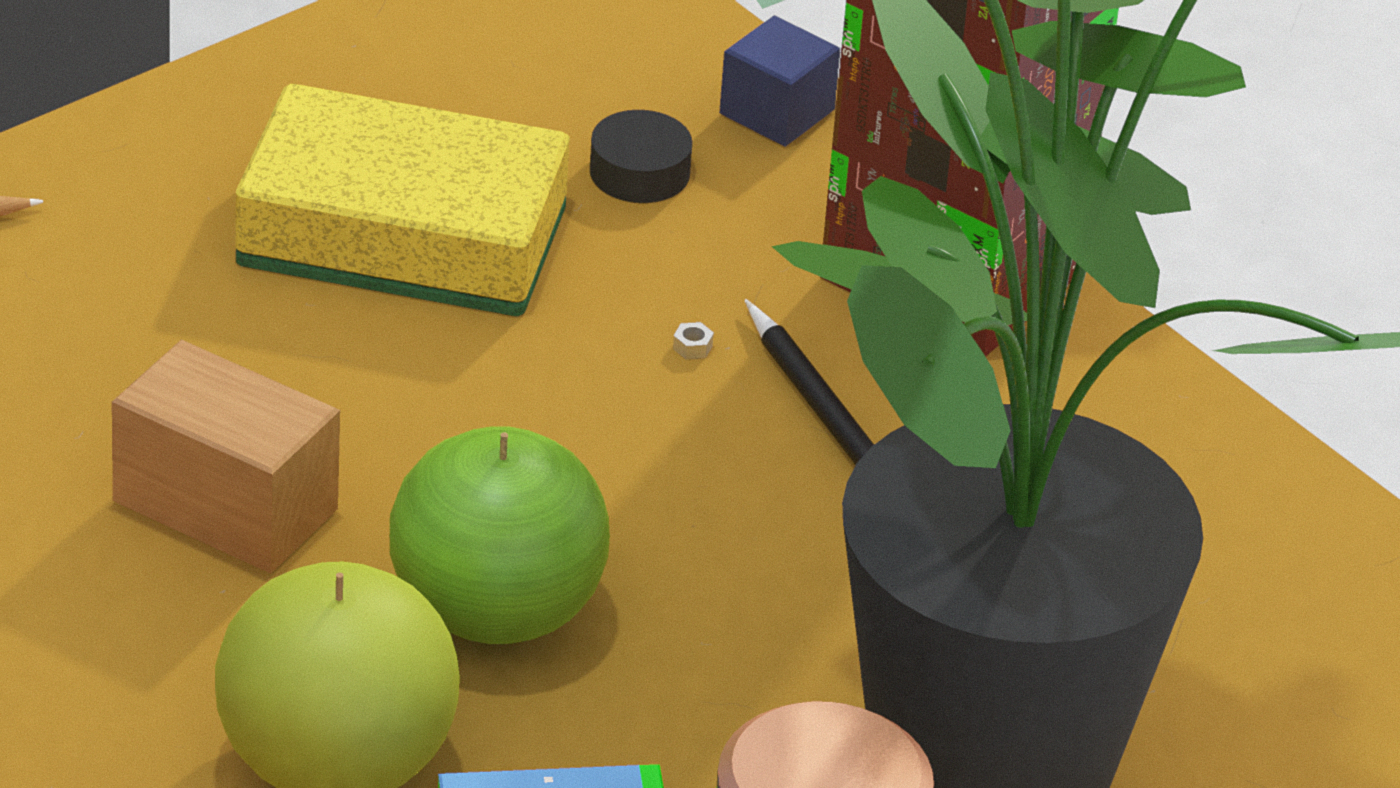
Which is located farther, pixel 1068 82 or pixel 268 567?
pixel 268 567

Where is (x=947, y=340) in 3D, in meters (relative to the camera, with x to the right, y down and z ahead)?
(0.074, -0.016, 1.651)

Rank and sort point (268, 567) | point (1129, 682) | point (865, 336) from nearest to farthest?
1. point (865, 336)
2. point (1129, 682)
3. point (268, 567)

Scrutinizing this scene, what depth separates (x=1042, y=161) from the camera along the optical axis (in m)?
1.70

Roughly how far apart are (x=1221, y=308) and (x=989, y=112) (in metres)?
0.09

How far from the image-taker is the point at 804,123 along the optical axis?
2121 millimetres

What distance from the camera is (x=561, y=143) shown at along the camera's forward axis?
80.85 inches

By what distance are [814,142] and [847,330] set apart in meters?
0.12

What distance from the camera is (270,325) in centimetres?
201.7

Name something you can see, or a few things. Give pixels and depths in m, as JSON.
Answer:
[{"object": "pen", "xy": [811, 386], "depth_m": 1.994}]

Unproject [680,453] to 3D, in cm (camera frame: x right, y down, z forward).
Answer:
(-0.7, 2.1, 197.5)

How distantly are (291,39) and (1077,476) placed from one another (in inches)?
18.61

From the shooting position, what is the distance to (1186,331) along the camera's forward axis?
3.12 meters

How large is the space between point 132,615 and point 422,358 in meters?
0.17

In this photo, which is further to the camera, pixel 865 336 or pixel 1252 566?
pixel 1252 566

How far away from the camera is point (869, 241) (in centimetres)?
203.1

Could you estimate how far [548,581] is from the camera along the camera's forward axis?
1853 mm

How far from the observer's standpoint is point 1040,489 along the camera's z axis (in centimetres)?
178.1
